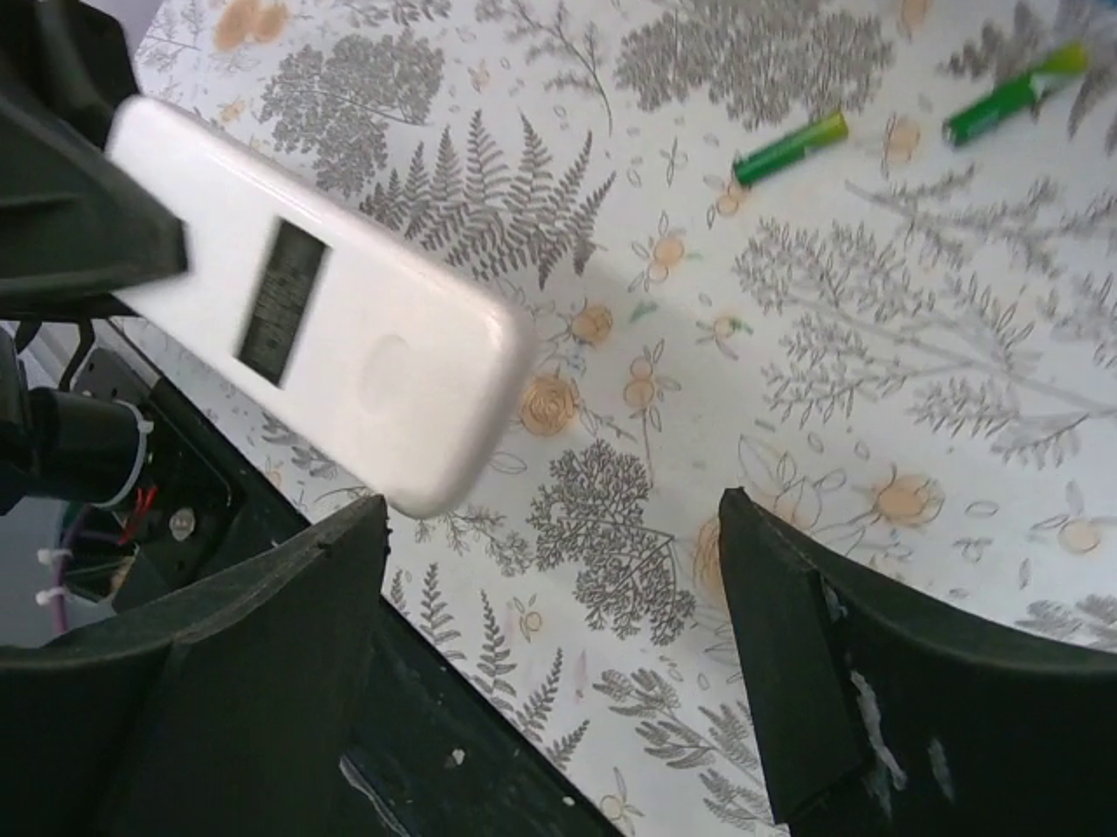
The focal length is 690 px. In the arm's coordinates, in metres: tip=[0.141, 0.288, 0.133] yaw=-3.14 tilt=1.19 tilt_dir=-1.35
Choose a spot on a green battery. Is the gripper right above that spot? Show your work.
Green battery: at (800, 143)
Going straight down, the gripper lands at: (713, 554)
Error right in the image ≈ 0.046 m
Error up in the image ≈ 0.151 m
Image right, in the arm's axes = (cos(yaw), sin(yaw)) = (cos(-3.14), sin(-3.14)) = (-1.000, -0.002)
Image up, in the arm's axes = (-sin(yaw), cos(yaw)) = (0.002, -1.000)
Move = error right * image right + error up * image up = 0.046 * (-1.000, -0.002) + 0.151 * (0.002, -1.000) = (-0.046, -0.151) m
Target = tip + move = (0.141, 0.288) + (-0.046, -0.151) = (0.095, 0.137) m
Length of the move = sqrt((-0.046)^2 + (-0.151)^2) = 0.158 m
Lined up (within 0.02 m)? 0.158 >= 0.02, so no
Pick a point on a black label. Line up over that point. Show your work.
Black label: at (288, 279)
Going straight down, the gripper lands at: (713, 554)
Error right in the image ≈ -0.049 m
Error up in the image ≈ 0.052 m
Image right, in the arm's axes = (cos(yaw), sin(yaw)) = (cos(-3.14), sin(-3.14)) = (-1.000, -0.002)
Image up, in the arm's axes = (-sin(yaw), cos(yaw)) = (0.002, -1.000)
Move = error right * image right + error up * image up = -0.049 * (-1.000, -0.002) + 0.052 * (0.002, -1.000) = (0.049, -0.052) m
Target = tip + move = (0.141, 0.288) + (0.049, -0.052) = (0.190, 0.236) m
Length of the move = sqrt(0.049^2 + (-0.052)^2) = 0.071 m
Lined up already (within 0.02 m)? 0.071 >= 0.02, so no
